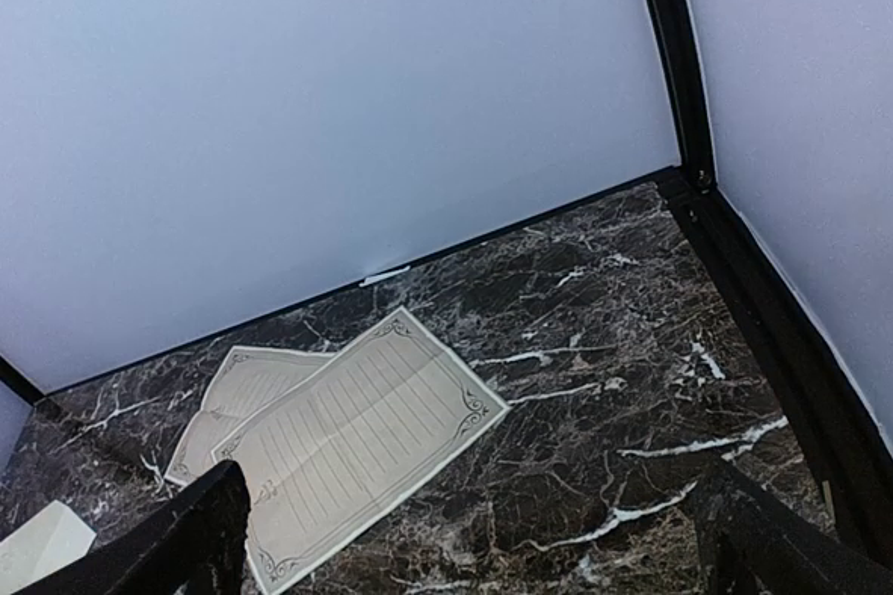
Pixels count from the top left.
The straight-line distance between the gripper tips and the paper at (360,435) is 35 cm.
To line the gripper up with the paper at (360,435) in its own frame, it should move 9 cm left and 24 cm down.
